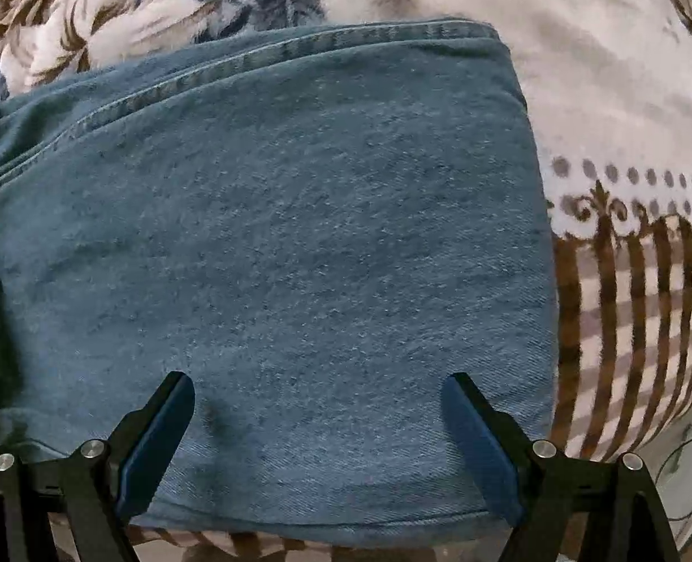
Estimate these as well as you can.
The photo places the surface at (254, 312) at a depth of 7.6 centimeters.
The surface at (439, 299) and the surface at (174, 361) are 6.5 centimeters apart.
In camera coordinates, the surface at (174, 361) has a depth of 7.8 centimeters.
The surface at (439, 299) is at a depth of 7.3 centimeters.
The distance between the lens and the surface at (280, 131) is 7.1 centimeters.
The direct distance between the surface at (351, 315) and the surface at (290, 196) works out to 2.9 centimeters.
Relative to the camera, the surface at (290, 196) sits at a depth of 7.3 centimeters.
